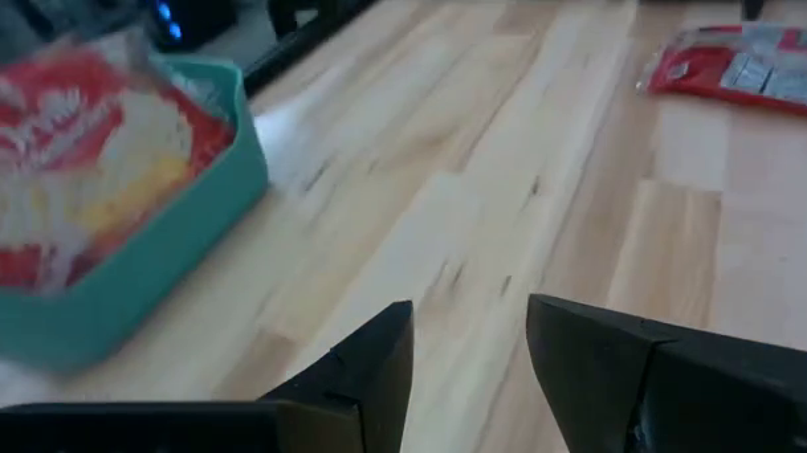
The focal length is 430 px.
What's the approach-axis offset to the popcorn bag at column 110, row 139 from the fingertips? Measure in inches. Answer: 5.5
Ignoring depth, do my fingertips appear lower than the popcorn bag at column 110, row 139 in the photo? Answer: yes
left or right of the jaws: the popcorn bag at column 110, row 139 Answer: left
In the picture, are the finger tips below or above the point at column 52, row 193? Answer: below
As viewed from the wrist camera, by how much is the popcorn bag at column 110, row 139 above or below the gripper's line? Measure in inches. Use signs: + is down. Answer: -1.2
